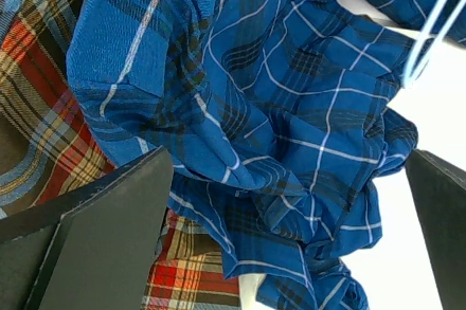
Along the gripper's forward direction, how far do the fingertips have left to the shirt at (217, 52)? 20 cm
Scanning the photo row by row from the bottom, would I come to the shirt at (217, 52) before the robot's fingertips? No
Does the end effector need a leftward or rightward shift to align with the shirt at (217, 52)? Left
